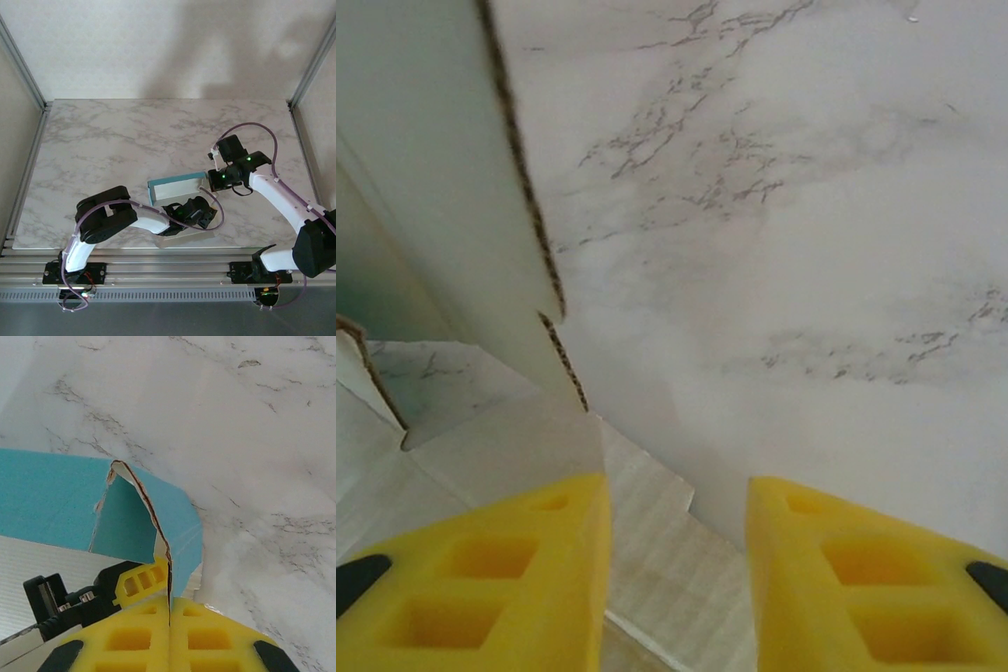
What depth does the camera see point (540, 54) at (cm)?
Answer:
13.7
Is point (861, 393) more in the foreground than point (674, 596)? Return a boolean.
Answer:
False
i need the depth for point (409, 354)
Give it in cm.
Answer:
10.3
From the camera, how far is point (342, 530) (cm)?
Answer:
9.0
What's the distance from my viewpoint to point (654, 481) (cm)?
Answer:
10.1
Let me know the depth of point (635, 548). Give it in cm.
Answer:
9.6
